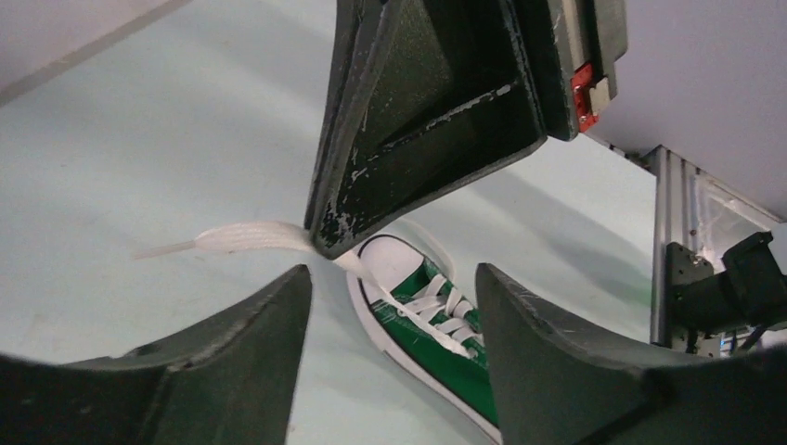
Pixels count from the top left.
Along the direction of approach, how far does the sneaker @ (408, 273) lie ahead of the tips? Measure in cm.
Approx. 11.7 centimetres.
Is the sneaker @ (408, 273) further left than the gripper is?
no
